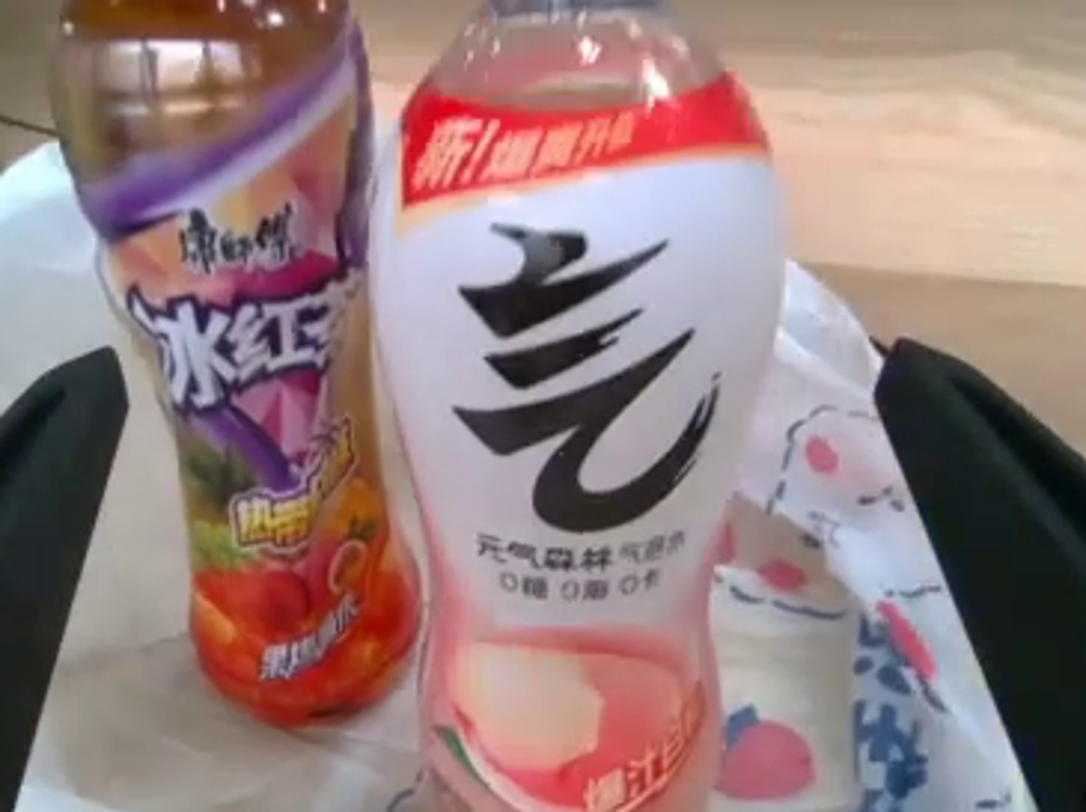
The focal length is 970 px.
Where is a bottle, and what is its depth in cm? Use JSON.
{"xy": [581, 248], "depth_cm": 12.0}
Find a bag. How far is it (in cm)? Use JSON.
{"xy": [185, 804], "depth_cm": 23.4}
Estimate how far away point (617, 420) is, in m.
0.133
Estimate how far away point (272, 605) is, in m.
0.234
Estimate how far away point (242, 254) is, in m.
0.180
